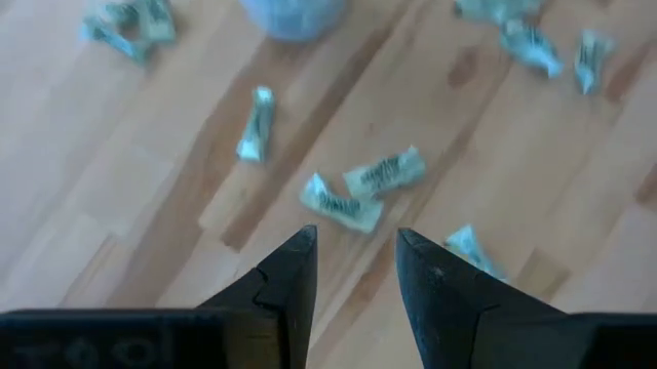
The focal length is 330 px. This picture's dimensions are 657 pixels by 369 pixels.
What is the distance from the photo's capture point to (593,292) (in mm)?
242

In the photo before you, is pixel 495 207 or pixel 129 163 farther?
pixel 129 163

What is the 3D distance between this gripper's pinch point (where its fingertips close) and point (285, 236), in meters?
0.160

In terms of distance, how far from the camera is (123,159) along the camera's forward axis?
0.277 metres

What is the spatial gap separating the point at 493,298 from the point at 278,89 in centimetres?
24.6

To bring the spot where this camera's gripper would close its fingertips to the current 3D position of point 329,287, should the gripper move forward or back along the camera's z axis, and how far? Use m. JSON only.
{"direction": "forward", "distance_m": 0.145}

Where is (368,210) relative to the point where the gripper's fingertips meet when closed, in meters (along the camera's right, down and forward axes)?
(0.018, -0.002, 0.142)

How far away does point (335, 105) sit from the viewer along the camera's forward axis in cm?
27.0

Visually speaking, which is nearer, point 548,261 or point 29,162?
point 548,261

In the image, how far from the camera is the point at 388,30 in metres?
0.273

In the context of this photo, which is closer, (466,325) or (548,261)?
(466,325)

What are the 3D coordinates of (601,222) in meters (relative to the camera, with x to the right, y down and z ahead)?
(0.203, 0.026, 0.246)

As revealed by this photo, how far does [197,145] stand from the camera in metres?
0.274

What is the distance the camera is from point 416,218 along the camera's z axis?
0.839 ft

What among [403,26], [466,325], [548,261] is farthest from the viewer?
[403,26]

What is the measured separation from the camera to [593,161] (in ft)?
0.825

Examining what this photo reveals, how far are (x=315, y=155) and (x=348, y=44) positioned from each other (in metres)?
0.097

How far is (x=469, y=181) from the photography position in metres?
0.256

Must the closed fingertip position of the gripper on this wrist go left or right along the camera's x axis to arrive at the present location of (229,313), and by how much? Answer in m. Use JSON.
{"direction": "left", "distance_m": 0.022}

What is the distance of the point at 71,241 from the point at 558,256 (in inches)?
15.23

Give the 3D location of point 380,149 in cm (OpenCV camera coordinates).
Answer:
(3.9, -3.1, 26.4)

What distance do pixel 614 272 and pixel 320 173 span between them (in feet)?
0.755

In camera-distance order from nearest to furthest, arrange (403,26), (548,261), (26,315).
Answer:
(26,315) < (548,261) < (403,26)

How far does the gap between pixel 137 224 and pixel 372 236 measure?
0.191 metres

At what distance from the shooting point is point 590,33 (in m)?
0.262

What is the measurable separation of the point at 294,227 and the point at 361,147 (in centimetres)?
8.3

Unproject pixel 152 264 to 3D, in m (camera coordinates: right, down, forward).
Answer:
(-0.144, 0.062, 0.266)
